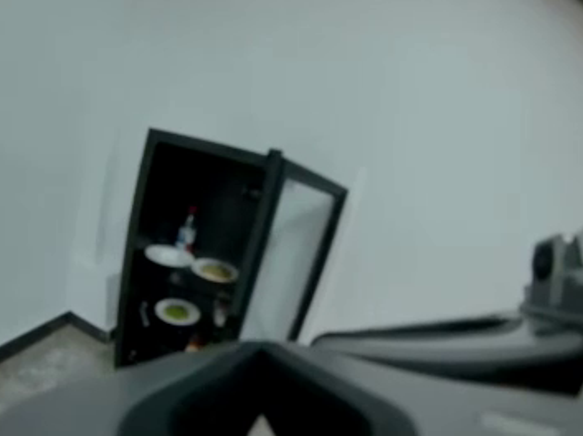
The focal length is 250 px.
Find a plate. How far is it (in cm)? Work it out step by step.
Pixel: (162, 306)
Edge pixels: (156, 307), (198, 317)
Size in pixels = sqrt((198 - 156)^2 + (317 - 307)^2) = 43 px
Physical size: about 15.3 cm
Depth = focal length * physical size / size in pixels = 250 * 15.3 / 43 = 89.0 cm
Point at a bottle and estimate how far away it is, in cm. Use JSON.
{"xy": [187, 233], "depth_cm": 92.6}
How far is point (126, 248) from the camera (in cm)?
68.4
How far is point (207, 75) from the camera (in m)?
0.94
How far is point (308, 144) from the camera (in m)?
0.91
